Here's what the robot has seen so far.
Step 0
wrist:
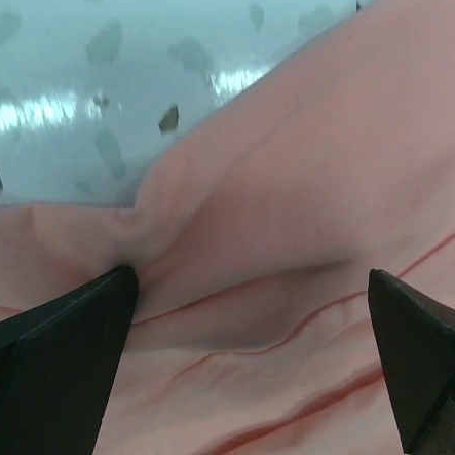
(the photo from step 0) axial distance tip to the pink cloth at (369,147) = 3.2 cm
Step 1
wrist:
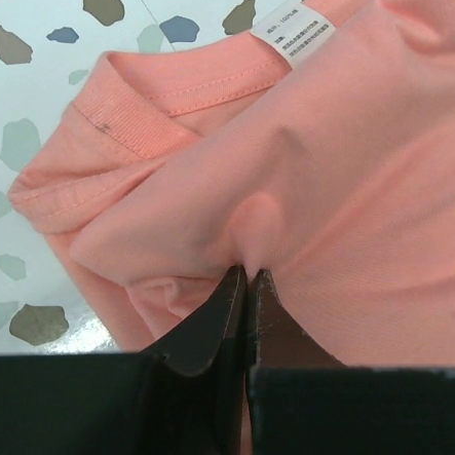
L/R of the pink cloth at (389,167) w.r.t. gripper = right
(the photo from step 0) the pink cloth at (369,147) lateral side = right
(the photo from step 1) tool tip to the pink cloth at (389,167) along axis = 3.4 cm
